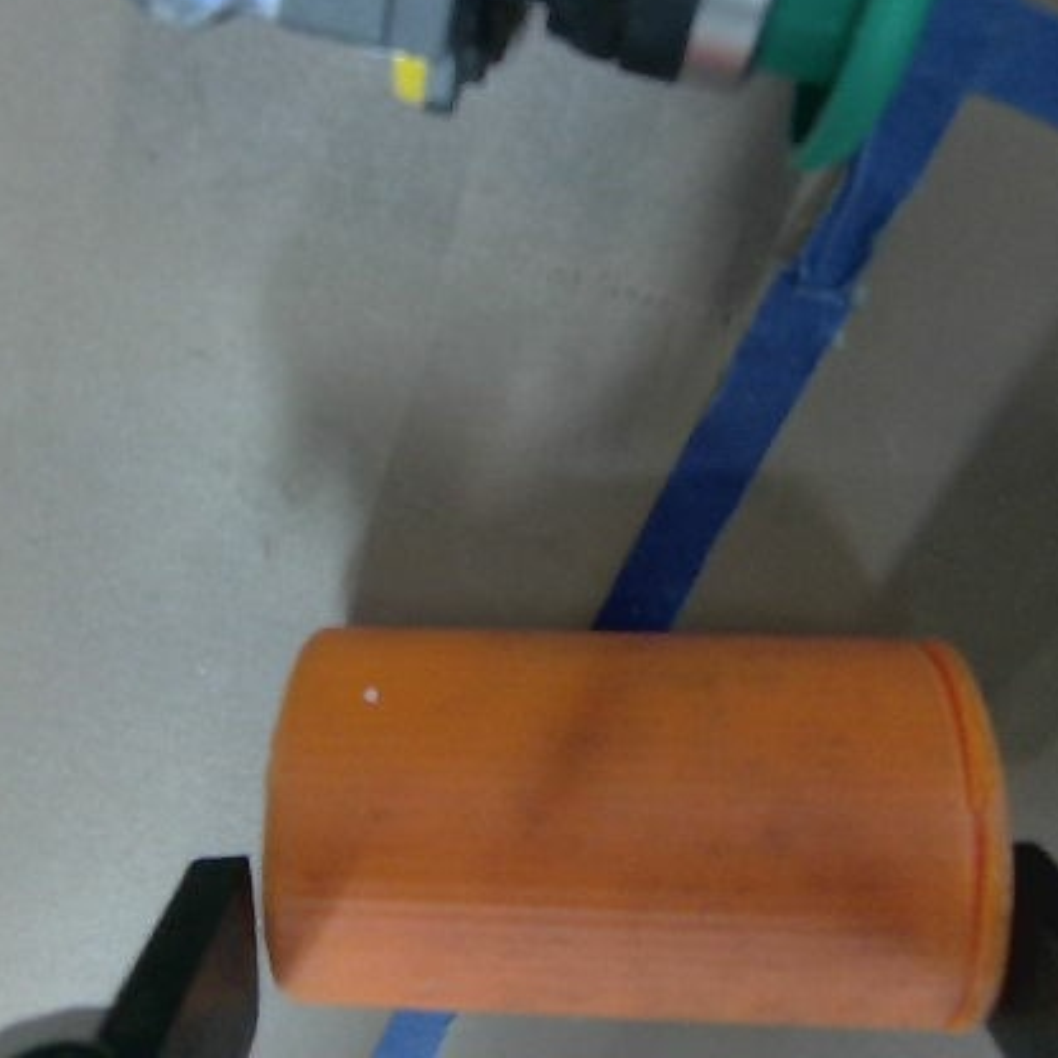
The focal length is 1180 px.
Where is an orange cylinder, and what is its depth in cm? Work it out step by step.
Pixel: (634, 827)
Endpoints: (269, 813), (1006, 839)
Apparent size = sqrt((1006 - 269)^2 + (839 - 813)^2) = 737 px
True size ≈ 7.9 cm
Depth = focal length * true size / apparent size = 1180 * 7.9 / 737 = 12.6 cm
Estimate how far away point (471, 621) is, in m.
0.16
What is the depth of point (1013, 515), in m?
0.15
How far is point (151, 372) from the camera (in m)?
0.15
